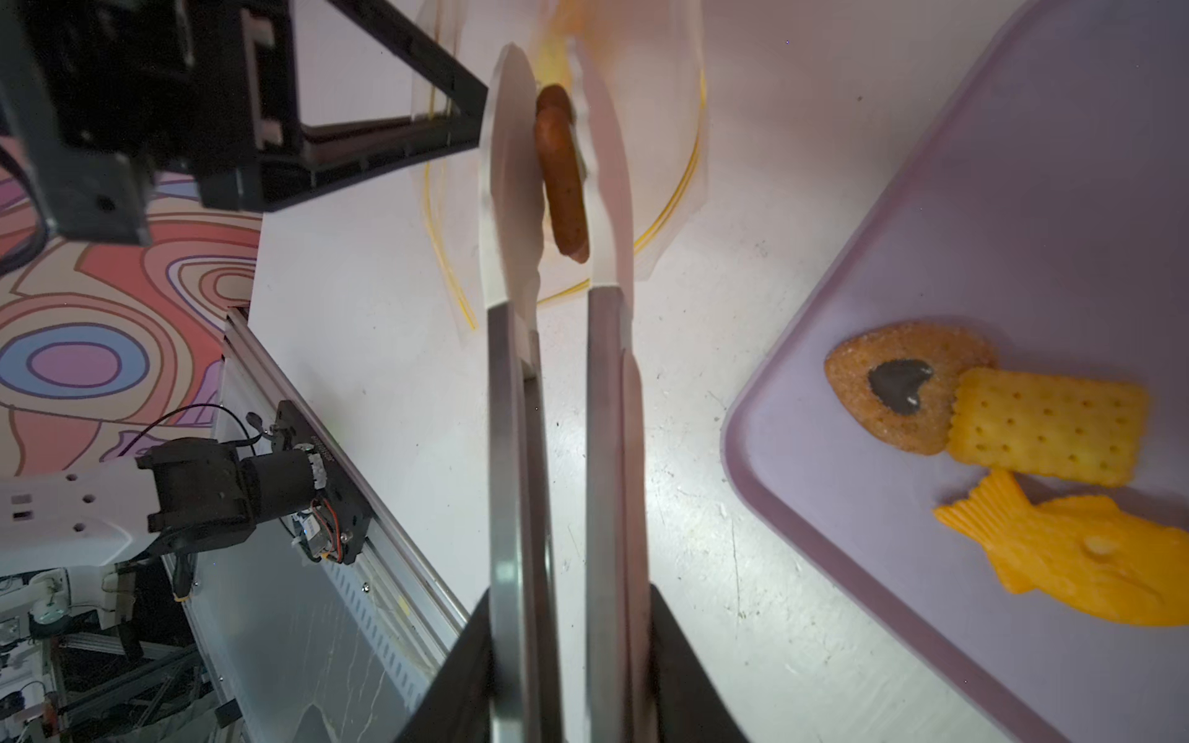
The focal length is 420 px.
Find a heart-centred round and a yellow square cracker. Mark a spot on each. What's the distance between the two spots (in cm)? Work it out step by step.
Heart-centred round: at (901, 386), depth ≈ 17.3 cm
Yellow square cracker: at (1048, 424), depth ≈ 14.8 cm
Offset in the image plane ≈ 3.6 cm
Depth offset = 17.3 - 14.8 = 2.5 cm
Total distance = √(offset in the image plane² + depth offset²) = √(3.6² + 2.5²) = 4.4 cm
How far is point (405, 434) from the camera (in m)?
0.376
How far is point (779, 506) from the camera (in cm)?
20.8
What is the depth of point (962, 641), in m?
0.173
